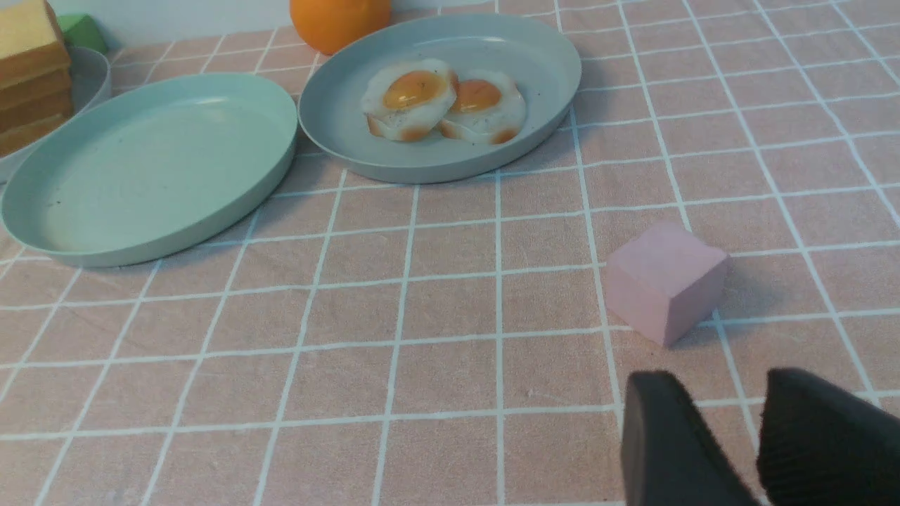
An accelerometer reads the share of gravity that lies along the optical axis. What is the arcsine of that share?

44°

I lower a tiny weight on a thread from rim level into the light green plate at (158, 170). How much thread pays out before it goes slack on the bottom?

0.017m

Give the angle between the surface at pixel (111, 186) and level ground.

1°

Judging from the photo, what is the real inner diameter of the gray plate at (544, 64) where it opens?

0.178m

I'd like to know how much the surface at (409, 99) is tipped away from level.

17°

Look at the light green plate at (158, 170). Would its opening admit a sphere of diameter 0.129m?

yes

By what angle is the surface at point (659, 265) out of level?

3°

